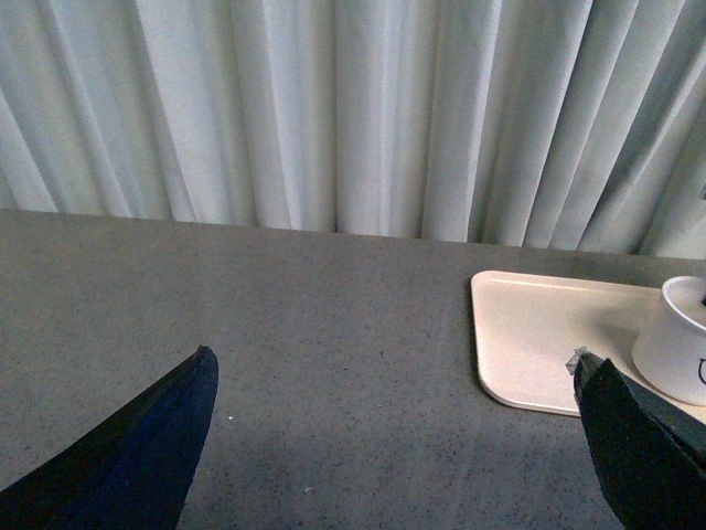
the spot at pixel (587, 426) distance from lens (centimetres) = 9.3
the spot at pixel (597, 88) depth from viewpoint (centimetres) = 51.3
the spot at pixel (319, 36) camera range (centimetres) = 55.8
the spot at pixel (354, 398)-to-spot at pixel (639, 200) depth gap (centimetres) = 22.3
the spot at pixel (107, 84) z distance from camera (centimetres) = 60.9
range to the spot at pixel (54, 282) (centimetres) = 56.1
the spot at pixel (597, 88) / the spot at pixel (107, 84) distance (centimetres) = 63.9
